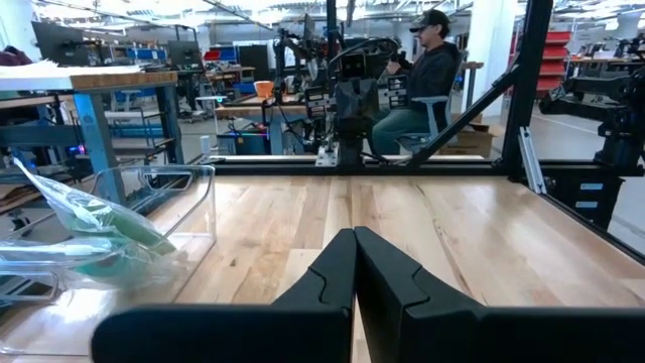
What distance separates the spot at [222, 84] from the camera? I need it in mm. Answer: 4588 mm
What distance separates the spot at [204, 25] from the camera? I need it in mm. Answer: 4565 mm
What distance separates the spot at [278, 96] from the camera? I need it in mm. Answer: 2245 mm
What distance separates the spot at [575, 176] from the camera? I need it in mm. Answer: 726 mm
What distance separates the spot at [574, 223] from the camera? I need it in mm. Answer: 526 mm
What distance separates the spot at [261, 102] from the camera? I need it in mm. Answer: 2295 mm
